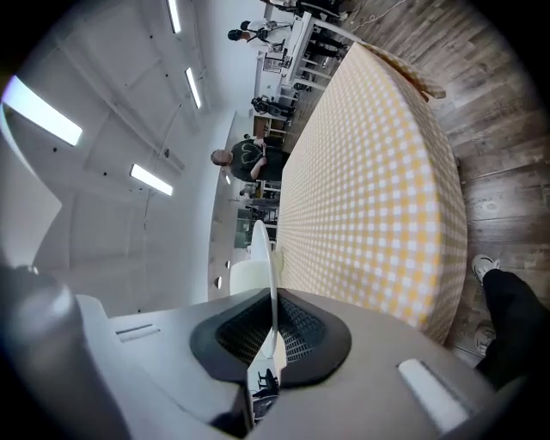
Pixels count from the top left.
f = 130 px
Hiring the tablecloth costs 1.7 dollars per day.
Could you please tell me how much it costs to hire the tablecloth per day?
Hiring the tablecloth costs 1.7 dollars per day.

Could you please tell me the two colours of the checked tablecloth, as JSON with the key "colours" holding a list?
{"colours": ["yellow", "white"]}

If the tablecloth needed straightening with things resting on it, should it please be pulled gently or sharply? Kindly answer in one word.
Gently

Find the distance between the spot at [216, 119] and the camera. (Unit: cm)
368 cm

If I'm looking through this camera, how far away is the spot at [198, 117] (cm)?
320 cm

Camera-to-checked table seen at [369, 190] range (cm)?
17 cm

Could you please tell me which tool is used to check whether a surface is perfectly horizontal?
A spirit level

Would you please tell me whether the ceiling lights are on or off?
The ceiling lights are on.

